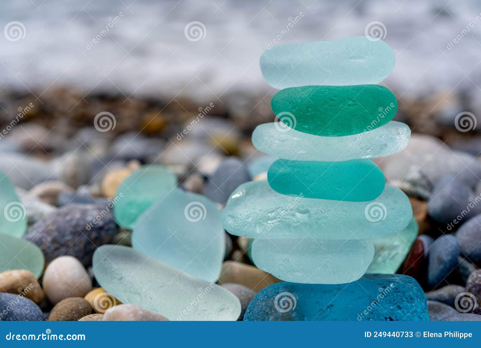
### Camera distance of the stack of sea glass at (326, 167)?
The camera is 4.9 inches from the stack of sea glass at (326, 167).

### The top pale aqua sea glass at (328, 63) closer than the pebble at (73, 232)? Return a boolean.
true

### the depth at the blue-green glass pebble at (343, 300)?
The blue-green glass pebble at (343, 300) sits about 4.7 inches away.

